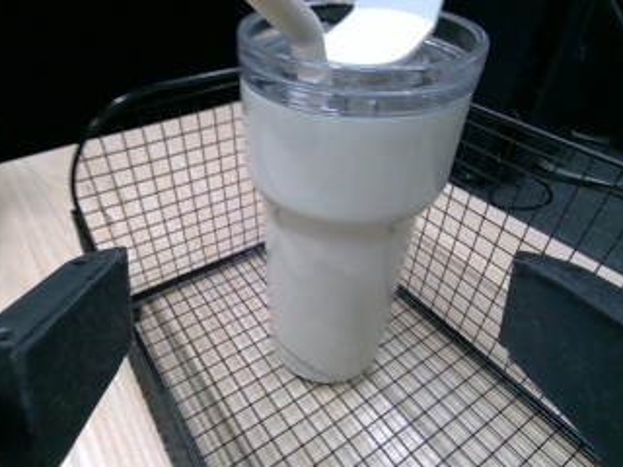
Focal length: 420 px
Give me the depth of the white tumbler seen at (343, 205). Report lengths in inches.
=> That's 6.8 inches.
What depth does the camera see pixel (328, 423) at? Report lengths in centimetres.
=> 26.4 centimetres, roughly.
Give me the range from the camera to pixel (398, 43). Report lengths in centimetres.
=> Roughly 17.2 centimetres.
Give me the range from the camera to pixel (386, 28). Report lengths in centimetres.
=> 18.0 centimetres or so.
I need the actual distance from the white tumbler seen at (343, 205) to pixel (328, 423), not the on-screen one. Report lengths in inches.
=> Estimated: 6.2 inches.
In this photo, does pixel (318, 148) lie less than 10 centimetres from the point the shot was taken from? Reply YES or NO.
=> NO.
